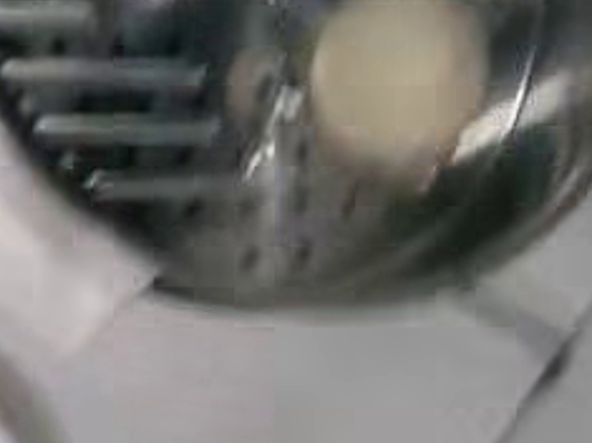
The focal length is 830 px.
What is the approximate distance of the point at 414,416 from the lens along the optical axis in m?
0.533

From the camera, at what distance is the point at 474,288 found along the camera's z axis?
55.8 cm

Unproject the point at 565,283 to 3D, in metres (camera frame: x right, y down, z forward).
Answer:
(0.171, 0.043, 0.585)

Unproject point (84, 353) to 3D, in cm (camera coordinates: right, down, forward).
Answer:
(-12.1, 7.5, 45.6)

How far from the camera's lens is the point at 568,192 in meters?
0.340

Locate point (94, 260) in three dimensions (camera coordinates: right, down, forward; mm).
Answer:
(-116, 22, 464)

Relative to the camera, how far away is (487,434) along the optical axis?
21.75 inches

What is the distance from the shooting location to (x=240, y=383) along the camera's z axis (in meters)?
0.491

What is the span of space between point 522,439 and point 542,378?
4.5cm

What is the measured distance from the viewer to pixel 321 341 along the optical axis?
0.514 meters

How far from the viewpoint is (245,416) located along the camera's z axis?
19.31 inches

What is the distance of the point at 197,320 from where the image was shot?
48.5cm

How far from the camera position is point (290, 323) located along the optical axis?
20.03 inches
